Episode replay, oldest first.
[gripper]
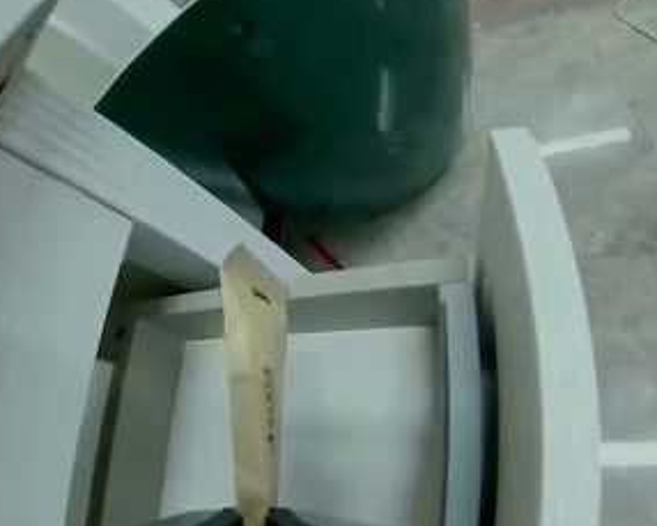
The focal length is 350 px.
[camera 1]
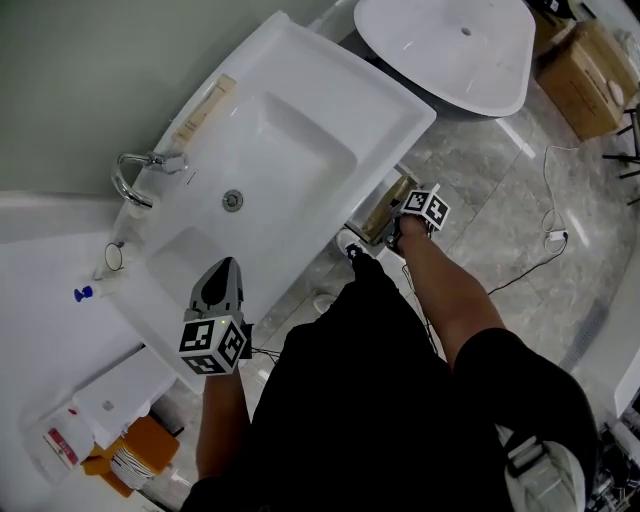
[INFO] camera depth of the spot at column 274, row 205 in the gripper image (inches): 30.9
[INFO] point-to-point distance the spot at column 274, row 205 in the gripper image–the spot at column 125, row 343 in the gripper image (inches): 23.1
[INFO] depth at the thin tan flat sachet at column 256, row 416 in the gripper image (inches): 4.0
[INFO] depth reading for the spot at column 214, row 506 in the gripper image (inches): 7.9
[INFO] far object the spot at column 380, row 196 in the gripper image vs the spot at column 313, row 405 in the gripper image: spot at column 380, row 196 in the gripper image
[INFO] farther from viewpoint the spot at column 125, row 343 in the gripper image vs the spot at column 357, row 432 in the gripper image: spot at column 125, row 343 in the gripper image
